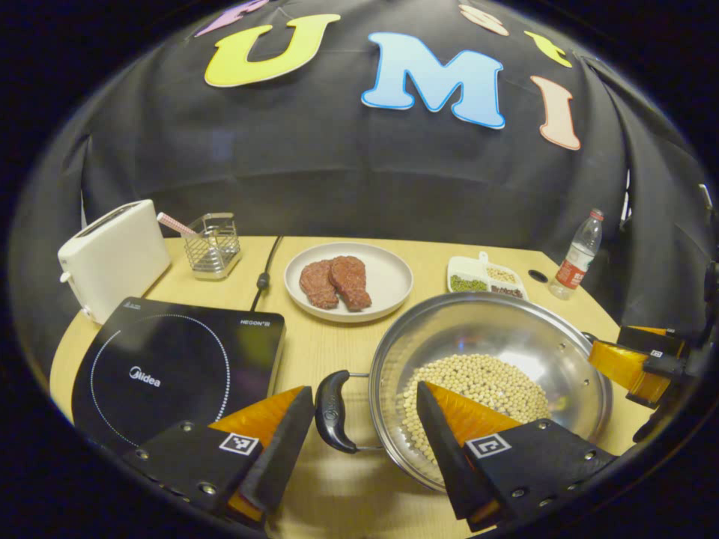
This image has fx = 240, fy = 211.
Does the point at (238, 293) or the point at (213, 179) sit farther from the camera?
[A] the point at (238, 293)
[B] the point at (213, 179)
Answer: B
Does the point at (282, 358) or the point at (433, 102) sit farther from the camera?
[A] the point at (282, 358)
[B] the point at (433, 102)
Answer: B
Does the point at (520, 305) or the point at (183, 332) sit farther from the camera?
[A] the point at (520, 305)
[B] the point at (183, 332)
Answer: A
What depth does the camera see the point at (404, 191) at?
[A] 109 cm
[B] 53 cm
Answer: B
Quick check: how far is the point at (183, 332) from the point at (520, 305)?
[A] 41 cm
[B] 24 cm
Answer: A
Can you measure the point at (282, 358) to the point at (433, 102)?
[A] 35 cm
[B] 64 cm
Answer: B
